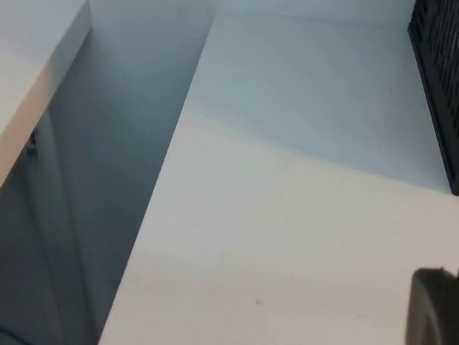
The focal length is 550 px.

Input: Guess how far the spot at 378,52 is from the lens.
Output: 0.531 m
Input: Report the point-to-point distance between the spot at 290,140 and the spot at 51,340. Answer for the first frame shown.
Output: 0.678 m
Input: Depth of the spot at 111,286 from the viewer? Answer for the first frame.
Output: 0.883 m
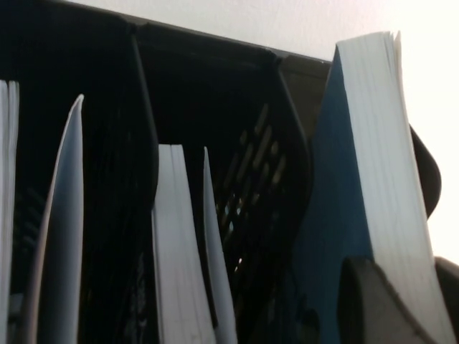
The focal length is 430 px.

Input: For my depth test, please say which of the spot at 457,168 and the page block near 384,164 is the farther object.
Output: the spot at 457,168
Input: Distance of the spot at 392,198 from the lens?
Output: 0.105 m
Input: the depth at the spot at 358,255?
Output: 0.111 m
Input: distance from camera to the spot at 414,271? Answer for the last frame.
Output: 0.101 m
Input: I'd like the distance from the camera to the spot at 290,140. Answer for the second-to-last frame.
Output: 0.417 m
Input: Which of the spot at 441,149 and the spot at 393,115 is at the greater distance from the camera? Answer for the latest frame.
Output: the spot at 441,149
